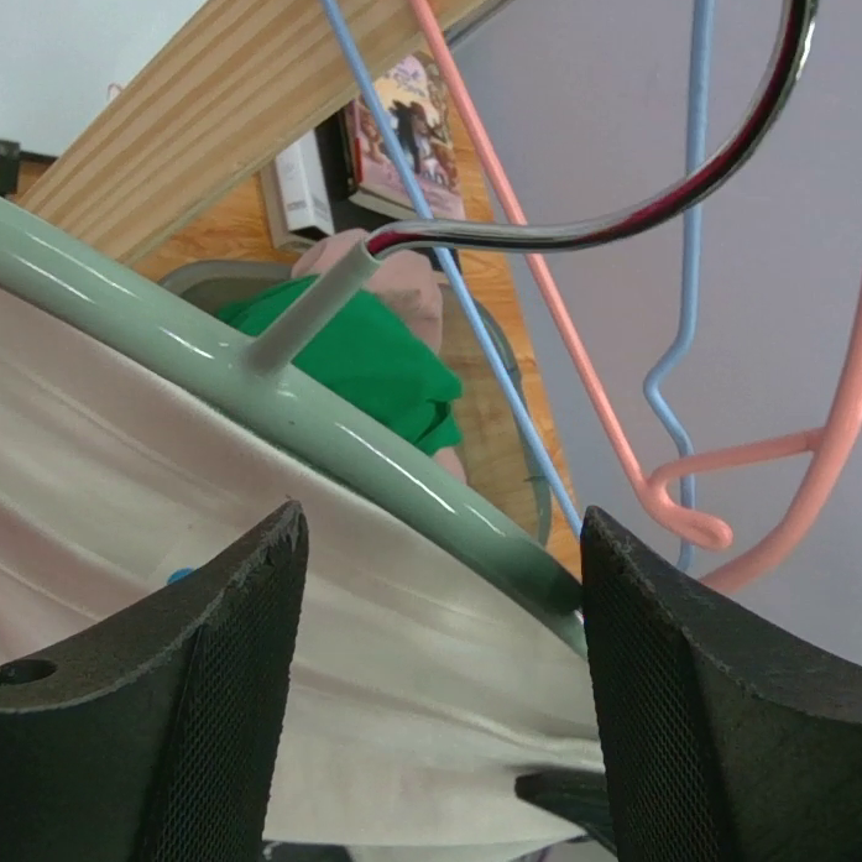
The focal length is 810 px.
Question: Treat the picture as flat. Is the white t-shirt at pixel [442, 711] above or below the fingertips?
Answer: Below.

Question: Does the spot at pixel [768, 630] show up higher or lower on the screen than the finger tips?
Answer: Lower.

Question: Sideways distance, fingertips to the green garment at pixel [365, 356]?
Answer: Left by 2.1 in.

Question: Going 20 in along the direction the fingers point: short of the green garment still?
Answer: No.

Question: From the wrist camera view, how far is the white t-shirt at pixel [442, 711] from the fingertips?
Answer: 3.0 in.

